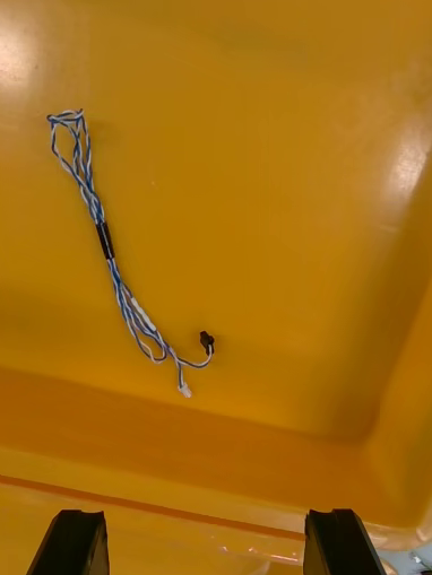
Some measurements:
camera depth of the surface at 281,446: 259 mm
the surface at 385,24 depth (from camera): 223 mm
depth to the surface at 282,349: 261 mm
